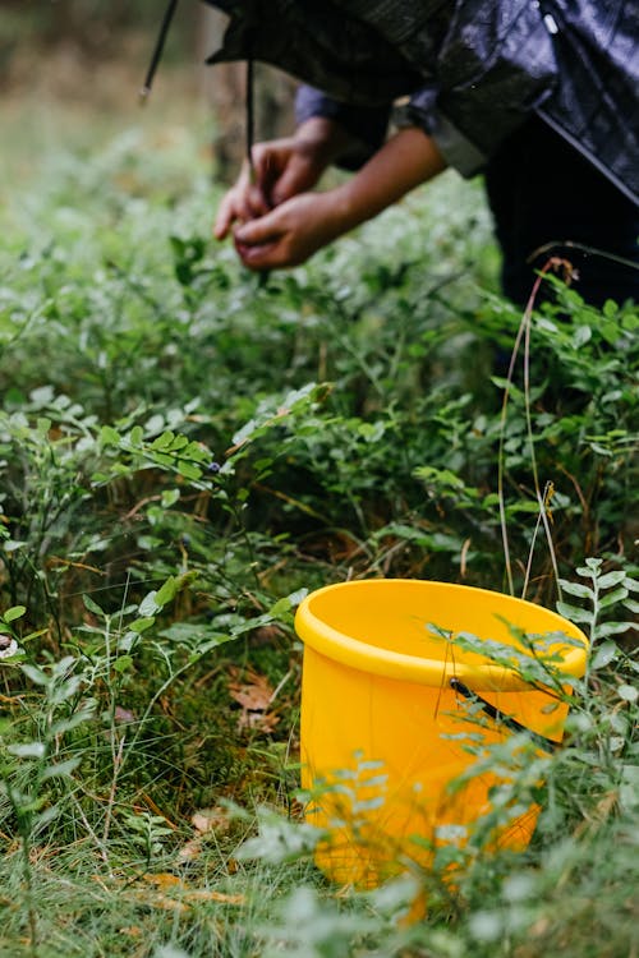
need width of the yellow bucket seen at column 418, row 714
Give it in feet. Reply in plain English.
Answer: Close to 0.9 ft.
What is the longest dimension of the dead leaf on ground seen at column 179, row 893 (feet)? Reply in plain English.
Answer: Estimated 0.3 ft.
What's the real length of the bucket rim, longest dimension (feet)? Reply in plain English.
Answer: I'd guess 0.8 ft.
What is the true 3D distance from the dead leaf on ground seen at column 179, row 893 to the yellow bucket seen at column 418, row 714 (feet)? Reply in plain English.
Answer: About 0.8 ft apart.
